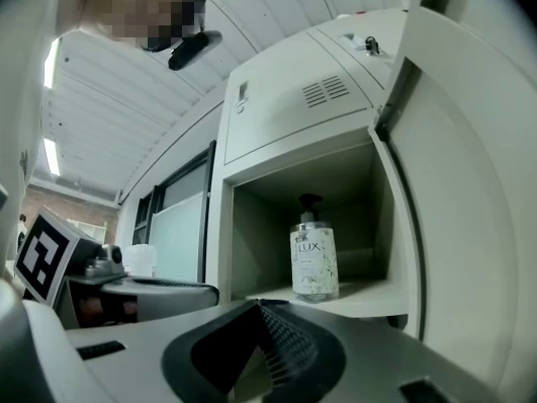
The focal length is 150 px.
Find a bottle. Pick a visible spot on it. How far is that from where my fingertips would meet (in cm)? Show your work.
Where the fingertips would meet: pixel (248, 295), depth ≈ 10.7 cm
Bottle: pixel (314, 259), depth ≈ 21.4 cm
Ahead = object depth - fingertip depth = 21.4 - 10.7 = 10.7 cm
Right of the fingertips ≈ 8.9 cm
Down from the fingertips ≈ 0.0 cm
Straight-line distance = √(ahead² + right² + down²) = √(10.7² + 8.9² + 0.0²) = 13.9 cm
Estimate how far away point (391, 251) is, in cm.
22.2
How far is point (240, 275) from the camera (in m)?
0.300
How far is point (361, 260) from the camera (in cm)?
44.1
